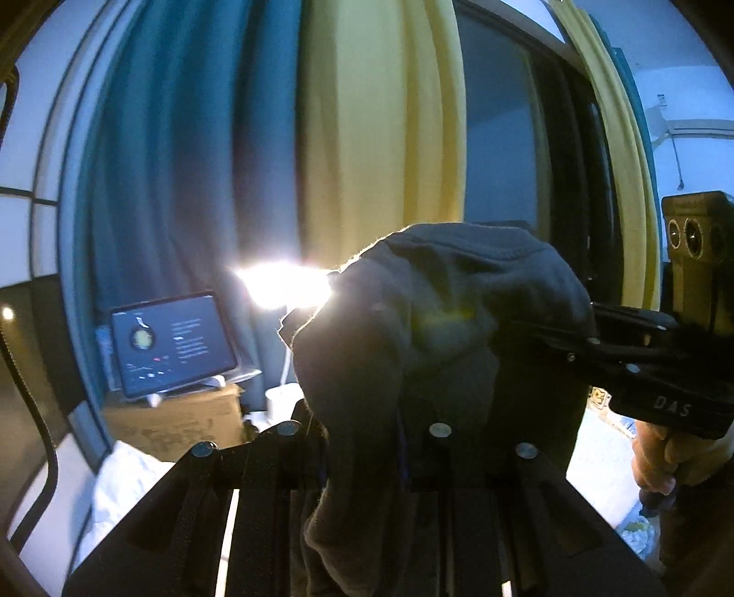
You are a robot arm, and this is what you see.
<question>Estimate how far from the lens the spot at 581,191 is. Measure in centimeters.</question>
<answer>~88 centimeters</answer>
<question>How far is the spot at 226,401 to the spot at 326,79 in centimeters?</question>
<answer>~63 centimeters</answer>
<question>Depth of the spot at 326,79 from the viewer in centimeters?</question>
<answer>~42 centimeters</answer>
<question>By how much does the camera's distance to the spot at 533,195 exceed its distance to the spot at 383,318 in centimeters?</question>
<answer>~92 centimeters</answer>
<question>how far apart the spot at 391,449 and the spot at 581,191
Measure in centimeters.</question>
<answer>~133 centimeters</answer>
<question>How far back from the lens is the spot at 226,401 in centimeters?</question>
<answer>~43 centimeters</answer>
